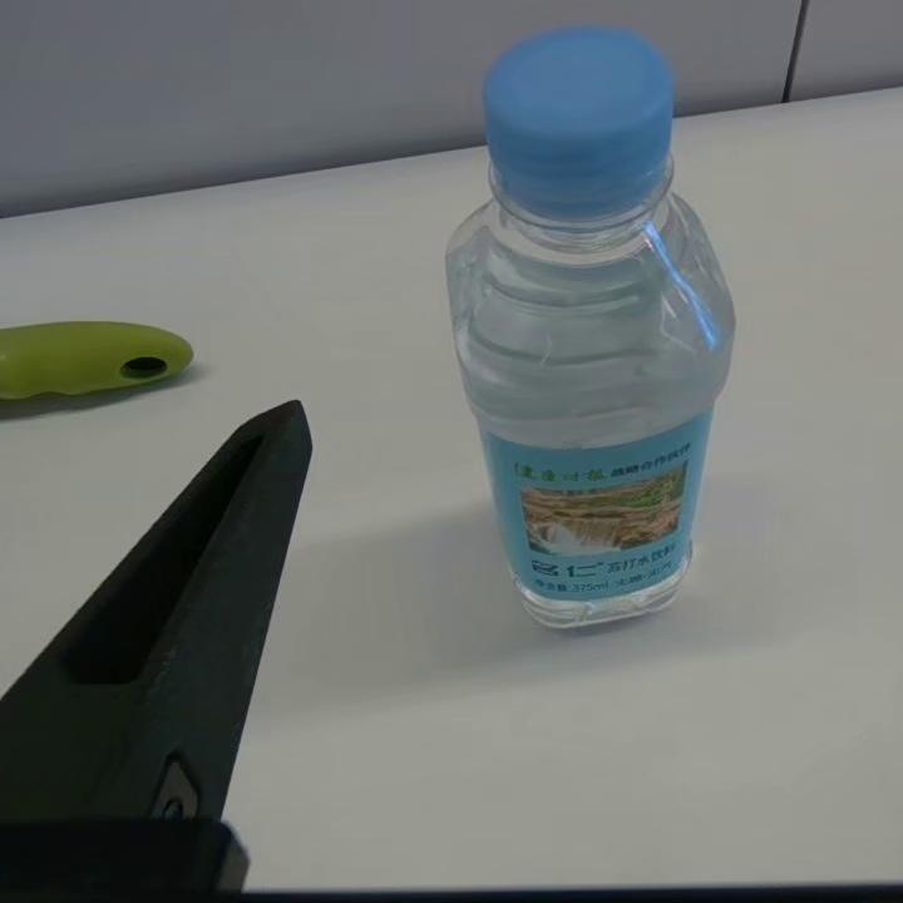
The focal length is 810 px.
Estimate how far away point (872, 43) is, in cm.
40.6
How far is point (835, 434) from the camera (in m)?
0.302
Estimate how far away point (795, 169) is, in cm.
39.0
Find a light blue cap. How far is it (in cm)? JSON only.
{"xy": [582, 83], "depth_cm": 13.2}
